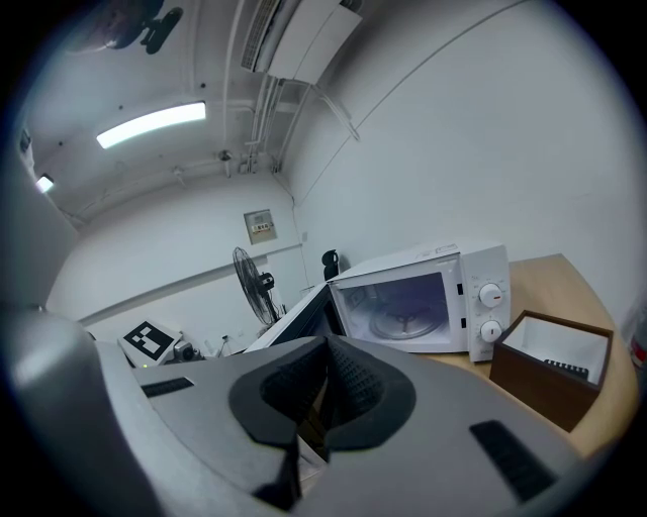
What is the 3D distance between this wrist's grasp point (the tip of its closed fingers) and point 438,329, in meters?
0.424

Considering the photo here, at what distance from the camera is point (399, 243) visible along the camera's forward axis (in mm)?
1284

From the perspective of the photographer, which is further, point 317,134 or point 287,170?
point 287,170

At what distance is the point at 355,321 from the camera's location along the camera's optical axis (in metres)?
0.541

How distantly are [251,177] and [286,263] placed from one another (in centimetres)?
184.2

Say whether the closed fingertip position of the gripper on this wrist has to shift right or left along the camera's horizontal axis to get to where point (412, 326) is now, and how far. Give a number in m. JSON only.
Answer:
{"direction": "right", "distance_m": 0.277}

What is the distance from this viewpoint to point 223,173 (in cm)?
237.4

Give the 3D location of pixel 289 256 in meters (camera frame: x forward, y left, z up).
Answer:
(2.804, 0.683, 0.042)

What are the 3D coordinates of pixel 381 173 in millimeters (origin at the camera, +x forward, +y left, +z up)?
(1219, -490, 767)

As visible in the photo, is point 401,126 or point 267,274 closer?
point 401,126

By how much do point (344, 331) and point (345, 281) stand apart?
0.184m

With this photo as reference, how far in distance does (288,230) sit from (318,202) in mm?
953

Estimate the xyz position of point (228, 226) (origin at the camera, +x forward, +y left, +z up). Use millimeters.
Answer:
(2374, 1687, 566)

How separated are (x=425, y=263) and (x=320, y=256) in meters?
2.233

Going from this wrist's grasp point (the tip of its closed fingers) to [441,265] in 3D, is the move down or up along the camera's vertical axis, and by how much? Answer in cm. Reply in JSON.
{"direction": "up", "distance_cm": 4.1}

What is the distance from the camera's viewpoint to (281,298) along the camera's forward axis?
8.702 feet

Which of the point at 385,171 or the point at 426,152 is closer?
the point at 426,152

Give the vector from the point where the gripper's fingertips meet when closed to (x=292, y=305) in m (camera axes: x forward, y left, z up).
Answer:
(2.604, 0.610, -0.794)

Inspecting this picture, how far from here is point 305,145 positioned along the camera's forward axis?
2016 mm

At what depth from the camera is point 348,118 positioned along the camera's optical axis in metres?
1.277

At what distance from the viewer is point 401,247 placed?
4.198 ft

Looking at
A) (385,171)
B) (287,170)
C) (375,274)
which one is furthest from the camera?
(287,170)

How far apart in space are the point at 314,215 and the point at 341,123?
1.335 metres

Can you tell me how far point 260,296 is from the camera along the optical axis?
1420 millimetres

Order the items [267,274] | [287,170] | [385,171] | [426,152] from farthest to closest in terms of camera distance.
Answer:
[287,170], [267,274], [385,171], [426,152]

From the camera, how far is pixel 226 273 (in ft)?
7.631

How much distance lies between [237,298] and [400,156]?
290.8cm
